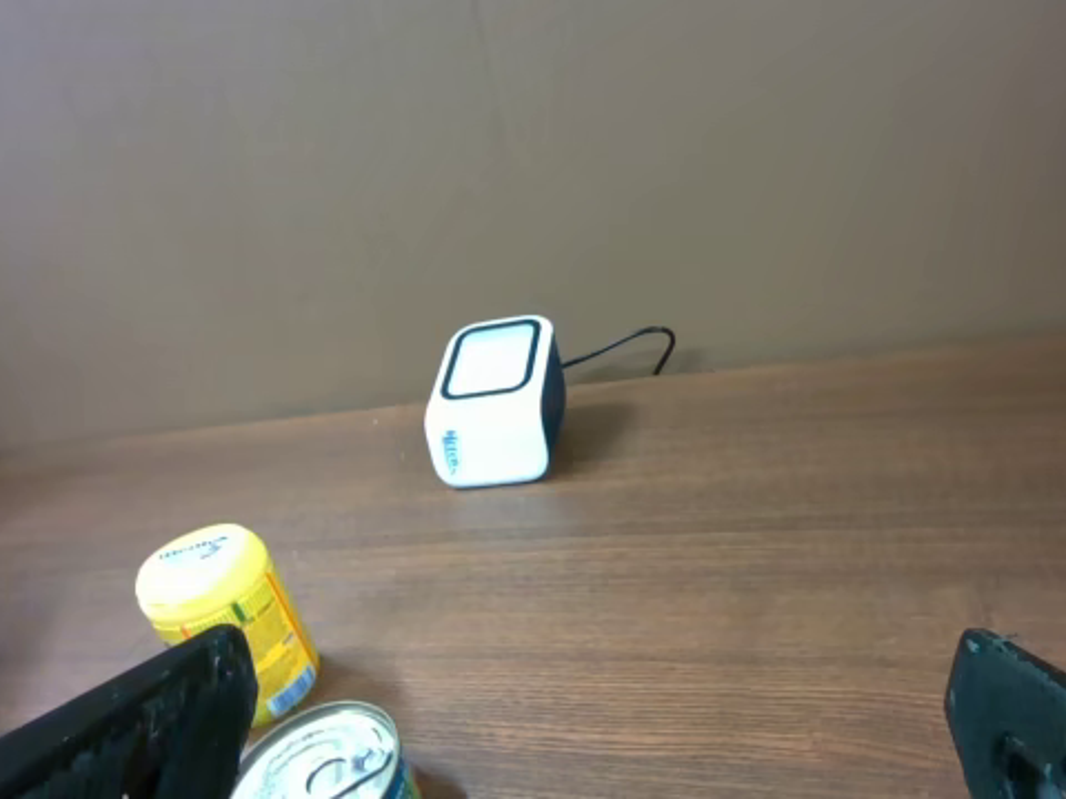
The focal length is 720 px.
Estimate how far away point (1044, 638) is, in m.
0.310
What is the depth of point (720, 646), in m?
0.345
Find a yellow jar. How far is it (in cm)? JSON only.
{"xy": [205, 584], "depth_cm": 32.9}
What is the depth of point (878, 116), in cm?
53.7
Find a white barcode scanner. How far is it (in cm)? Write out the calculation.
Position in the image: (498, 396)
Edge pixels: (427, 412), (565, 393)
Apparent size = √((565 − 427)² + (412 − 393)²) = 139 px
Physical size ≈ 10.4 cm
Distance from the camera = focal length × physical size ÷ apparent size = 720 × 10.4 ÷ 139 = 53.9 cm
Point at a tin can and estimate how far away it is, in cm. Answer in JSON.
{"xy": [329, 753], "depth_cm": 29.5}
